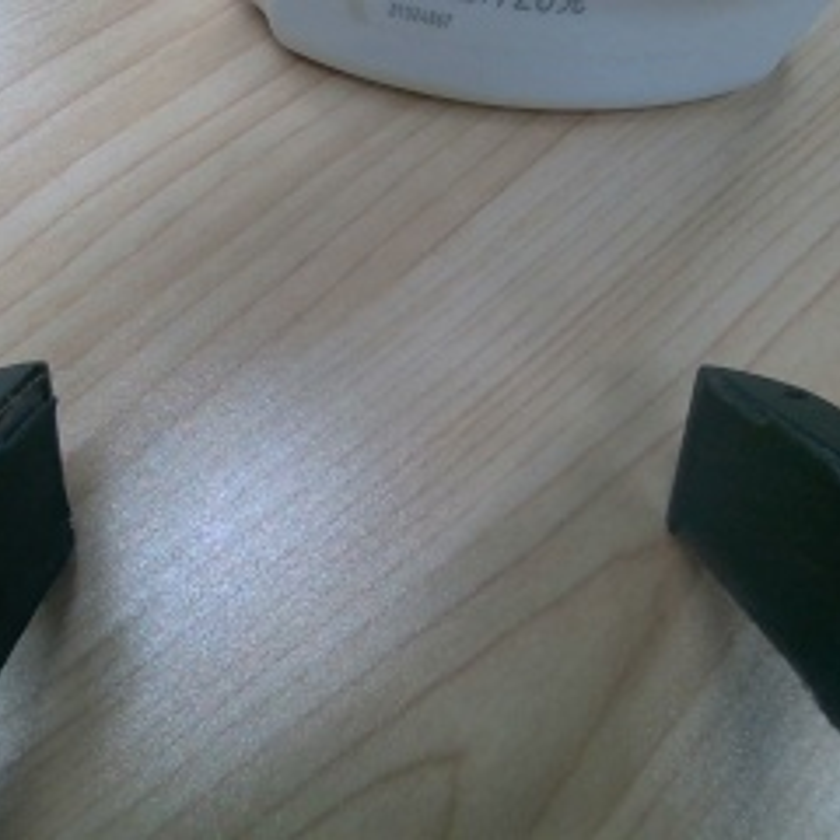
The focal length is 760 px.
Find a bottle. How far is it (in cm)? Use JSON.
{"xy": [519, 54], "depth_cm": 12.8}
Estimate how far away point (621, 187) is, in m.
0.13
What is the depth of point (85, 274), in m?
0.12
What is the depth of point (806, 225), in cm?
12.7
